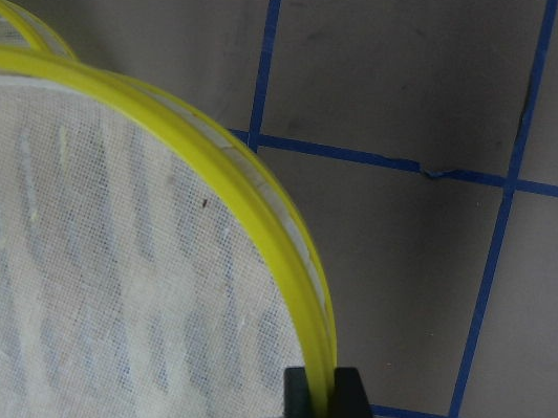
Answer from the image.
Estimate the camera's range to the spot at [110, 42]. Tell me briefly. Around 42.9 centimetres.
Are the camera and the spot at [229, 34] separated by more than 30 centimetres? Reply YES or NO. YES
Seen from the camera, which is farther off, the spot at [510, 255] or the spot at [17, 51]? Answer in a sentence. The spot at [510, 255] is the more distant one.
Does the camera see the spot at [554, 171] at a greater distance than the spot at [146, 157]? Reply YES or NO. YES
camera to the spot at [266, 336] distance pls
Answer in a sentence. The spot at [266, 336] sits about 16.9 centimetres away.
